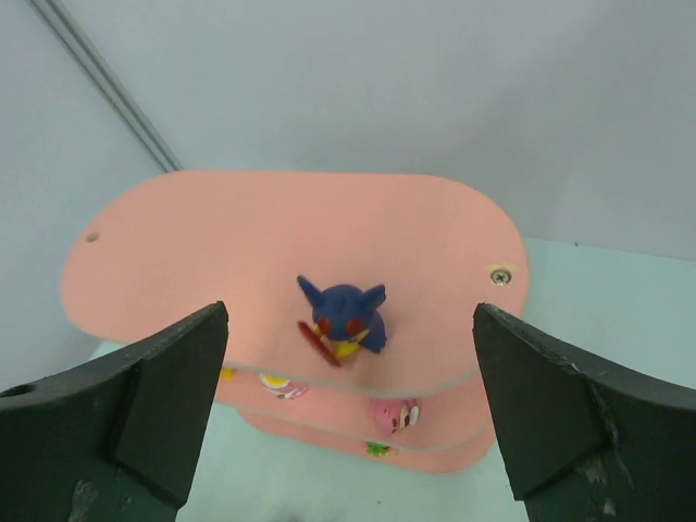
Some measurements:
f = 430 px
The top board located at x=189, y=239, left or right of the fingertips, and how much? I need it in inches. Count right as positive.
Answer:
-5.6
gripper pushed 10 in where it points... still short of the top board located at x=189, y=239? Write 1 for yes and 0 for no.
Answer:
0
